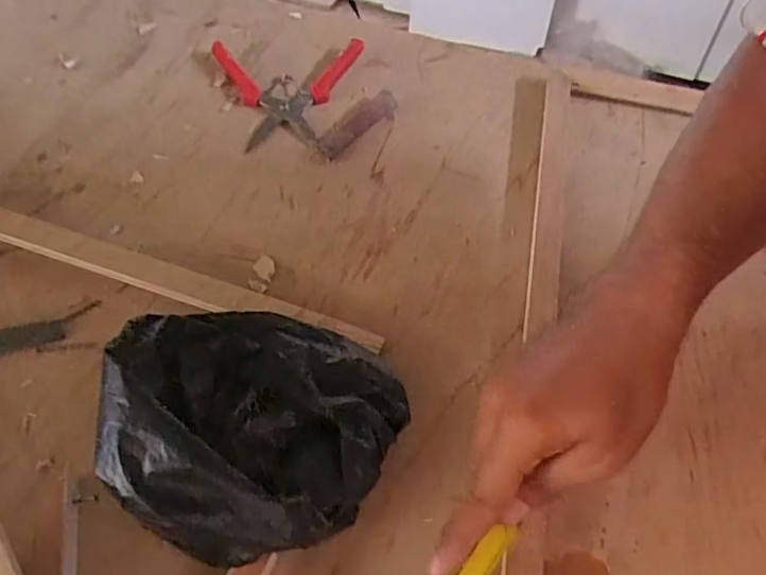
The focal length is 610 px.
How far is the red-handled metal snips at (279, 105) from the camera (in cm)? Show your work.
Edge pixels: (211, 47), (364, 47)
Physical size ≈ 15.2 cm
Apparent size = 364 − 211 = 153 px
Distance from the camera = focal length × physical size ÷ apparent size = 610 × 15.2 ÷ 153 = 60.6 cm
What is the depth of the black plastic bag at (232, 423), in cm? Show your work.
Edge pixels: (98, 421), (410, 421)
Physical size ≈ 18.9 cm
Apparent size = 410 − 98 = 312 px
Distance from the camera = focal length × physical size ÷ apparent size = 610 × 18.9 ÷ 312 = 37.0 cm
